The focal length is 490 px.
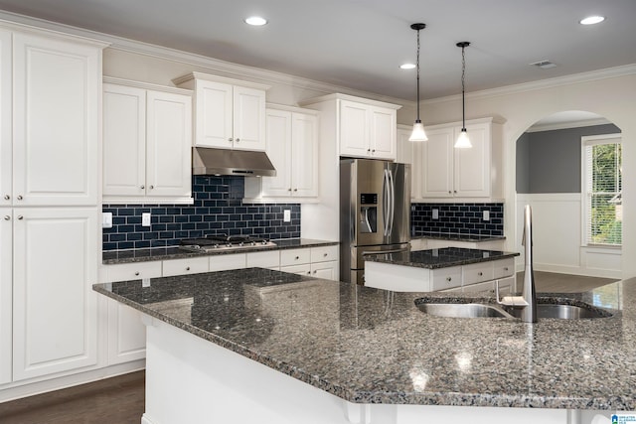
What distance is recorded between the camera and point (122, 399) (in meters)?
3.25

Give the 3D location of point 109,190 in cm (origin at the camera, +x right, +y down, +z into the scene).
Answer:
(-159, -17, 377)

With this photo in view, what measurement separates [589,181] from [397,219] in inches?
188

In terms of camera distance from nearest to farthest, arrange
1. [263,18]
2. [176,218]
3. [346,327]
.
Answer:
[346,327], [263,18], [176,218]

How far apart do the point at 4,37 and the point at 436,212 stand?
5055 millimetres

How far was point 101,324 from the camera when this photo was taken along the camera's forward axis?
3.53 m

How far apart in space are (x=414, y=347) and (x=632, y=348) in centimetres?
63

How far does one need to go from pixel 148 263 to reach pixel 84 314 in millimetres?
547

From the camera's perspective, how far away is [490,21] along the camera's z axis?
144 inches

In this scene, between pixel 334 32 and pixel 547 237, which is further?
pixel 547 237

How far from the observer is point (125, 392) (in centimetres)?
337

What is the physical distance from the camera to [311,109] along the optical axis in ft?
17.3

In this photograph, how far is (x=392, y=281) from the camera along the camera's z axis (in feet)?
11.8

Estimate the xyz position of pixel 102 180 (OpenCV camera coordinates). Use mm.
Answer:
(-1617, -239, 3701)

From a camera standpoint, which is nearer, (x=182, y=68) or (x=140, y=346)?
(x=140, y=346)

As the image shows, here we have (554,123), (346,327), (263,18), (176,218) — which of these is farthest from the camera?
(554,123)

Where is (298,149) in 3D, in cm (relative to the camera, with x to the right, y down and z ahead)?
(-20, -65, 509)

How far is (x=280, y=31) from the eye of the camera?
3.89 meters

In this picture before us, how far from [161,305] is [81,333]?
71.7 inches

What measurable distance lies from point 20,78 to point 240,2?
4.95 ft

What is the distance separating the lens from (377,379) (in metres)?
1.17

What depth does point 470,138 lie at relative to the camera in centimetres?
586

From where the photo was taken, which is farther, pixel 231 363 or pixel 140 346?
pixel 140 346
